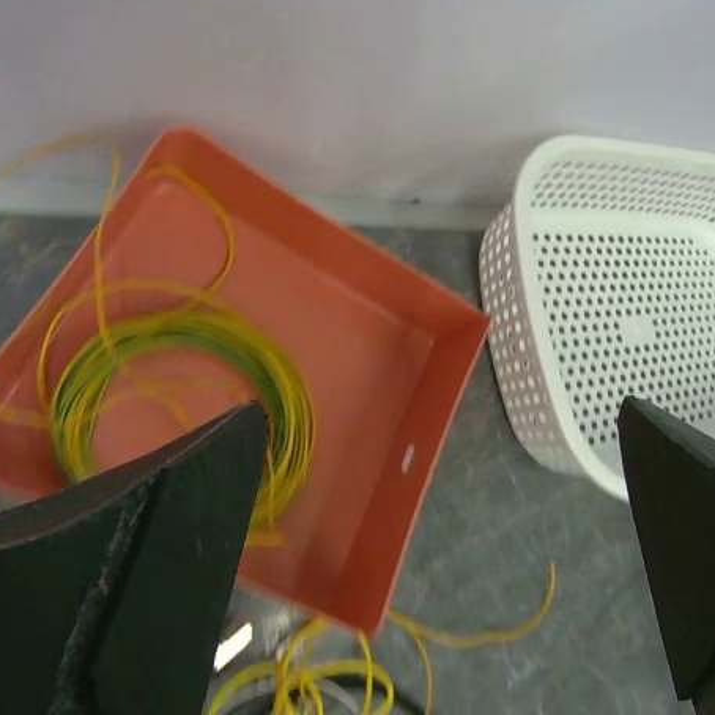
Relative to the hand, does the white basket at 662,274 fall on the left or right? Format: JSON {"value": "right"}
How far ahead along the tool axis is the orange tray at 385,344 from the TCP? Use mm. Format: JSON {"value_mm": 167}
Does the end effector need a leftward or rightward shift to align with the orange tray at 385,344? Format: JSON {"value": "left"}
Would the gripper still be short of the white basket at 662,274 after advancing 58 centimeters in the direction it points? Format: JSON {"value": false}
